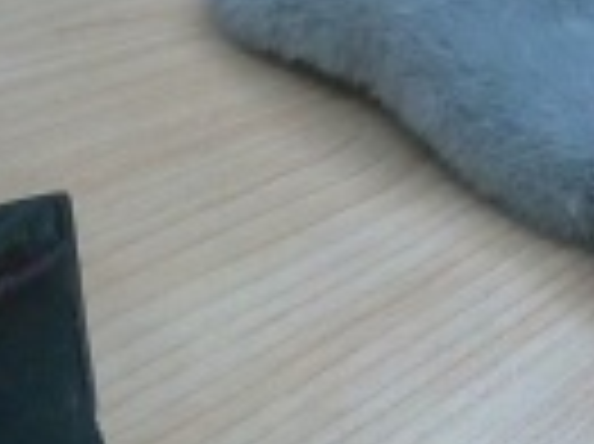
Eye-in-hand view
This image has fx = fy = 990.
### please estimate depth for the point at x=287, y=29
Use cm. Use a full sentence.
From the lens, the point at x=287, y=29 is about 25.9 cm away.

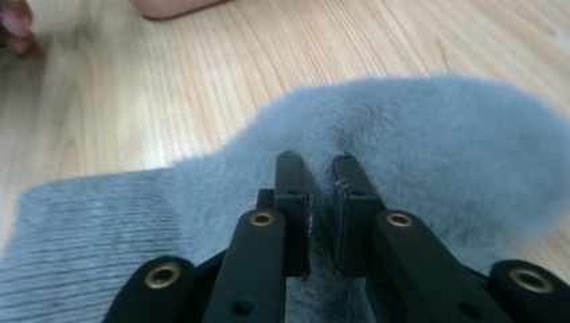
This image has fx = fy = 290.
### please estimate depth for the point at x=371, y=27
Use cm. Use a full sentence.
From the lens, the point at x=371, y=27 is about 18.8 cm away.

